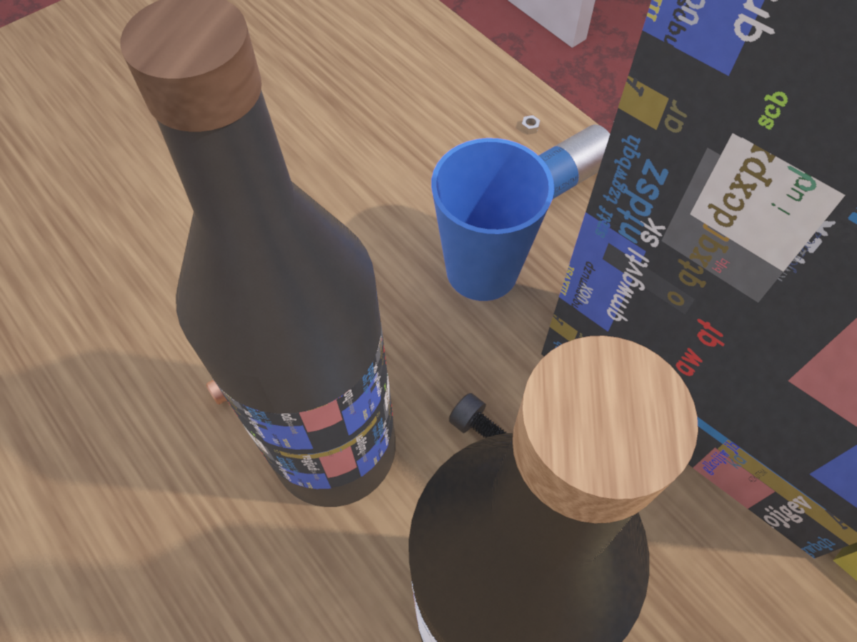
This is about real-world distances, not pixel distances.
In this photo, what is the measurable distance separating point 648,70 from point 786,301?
108 millimetres

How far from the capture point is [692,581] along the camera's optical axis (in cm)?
39.4

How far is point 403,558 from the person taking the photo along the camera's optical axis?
0.400 m

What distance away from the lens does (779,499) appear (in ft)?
1.252

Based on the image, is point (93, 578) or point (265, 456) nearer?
point (265, 456)

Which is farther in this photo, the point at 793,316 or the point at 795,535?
the point at 795,535

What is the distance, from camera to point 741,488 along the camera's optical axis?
0.401 m

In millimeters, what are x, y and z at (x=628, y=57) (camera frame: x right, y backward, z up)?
(492, -1728, 648)

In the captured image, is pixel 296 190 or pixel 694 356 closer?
pixel 296 190

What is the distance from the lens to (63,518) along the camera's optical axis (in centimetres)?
41.1

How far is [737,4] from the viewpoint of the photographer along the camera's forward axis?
0.212 meters

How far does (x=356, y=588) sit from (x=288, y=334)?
0.209 meters

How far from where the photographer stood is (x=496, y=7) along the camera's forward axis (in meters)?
1.819

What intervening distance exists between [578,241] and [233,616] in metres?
0.274

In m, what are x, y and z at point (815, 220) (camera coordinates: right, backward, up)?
(0.135, -0.245, 0.035)

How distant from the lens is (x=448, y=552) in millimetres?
197

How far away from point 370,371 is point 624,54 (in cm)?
166.8
